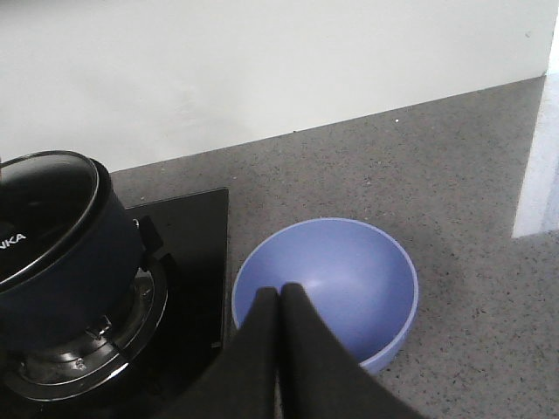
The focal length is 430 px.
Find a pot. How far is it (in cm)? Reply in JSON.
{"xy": [72, 248], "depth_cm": 32.9}
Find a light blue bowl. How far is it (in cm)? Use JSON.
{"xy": [355, 274], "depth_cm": 40.5}
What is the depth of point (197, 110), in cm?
60.9
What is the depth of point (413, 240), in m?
0.45
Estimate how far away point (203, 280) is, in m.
0.46
